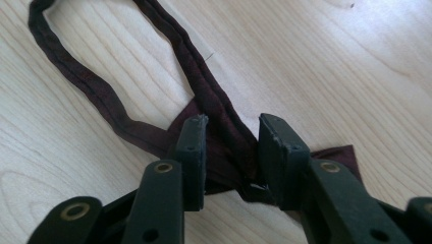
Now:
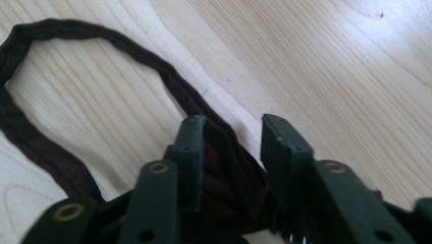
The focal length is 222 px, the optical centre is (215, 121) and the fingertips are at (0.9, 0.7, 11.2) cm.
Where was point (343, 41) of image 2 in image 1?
[316, 31]
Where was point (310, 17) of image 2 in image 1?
[283, 8]
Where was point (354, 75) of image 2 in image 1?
[326, 63]
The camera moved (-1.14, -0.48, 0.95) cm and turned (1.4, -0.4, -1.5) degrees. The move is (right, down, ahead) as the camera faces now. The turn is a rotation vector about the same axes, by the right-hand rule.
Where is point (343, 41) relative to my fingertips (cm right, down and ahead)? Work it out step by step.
Match in image 1: (316, 31)
Lens distortion: small
With the camera's turn undone = (316, 31) rotated by (-1.4, 0.4, 1.5) degrees = (319, 40)
Disparity in x = 319 - 343 = -24 px
Pixels from centre = 319 - 215 = 104 px
Depth = (focal length × move right - pixels from centre × move ahead) / disparity = (222 × (-1.14) - 104 × 0.95) / (-24) = (-253.08 - 98.8) / (-24) = -351.88 / (-24) = 14.7 cm
Right of the camera ≈ 8.6 cm
Down from the camera ≈ -5.4 cm
From the fingertips = (right, down, depth) - fingertips = (8.6, -5.4, 14.7) - (0.9, 0.7, 11.2) = (7.7, -6.1, 3.5) cm
Between the fingers? no
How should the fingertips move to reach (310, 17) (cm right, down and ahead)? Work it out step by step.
Match in image 1: (283, 8)
Lens distortion: small
With the camera's turn undone = (283, 8) rotated by (-1.4, 0.4, 1.5) degrees = (287, 16)
Disparity in x = 287 - 310 = -23 px
Pixels from centre = 287 - 215 = 72 px
Depth = (focal length × move right - pixels from centre × move ahead) / disparity = (222 × (-1.14) - 72 × 0.95) / (-23) = (-253.08 - 68.4) / (-23) = -321.48 / (-23) = 14.0 cm
Right of the camera = (x - centre x) × depth / focal length = (310 - 215) × 14.0 / 222 = 6.0 cm
Down from the camera = (y - centre y) × depth / focal length = (17 - 121) × 14.0 / 222 = -6.6 cm
From the fingertips = (right, down, depth) - fingertips = (6.0, -6.6, 14.0) - (0.9, 0.7, 11.2) = (5.1, -7.3, 2.8) cm
Between the fingers? no
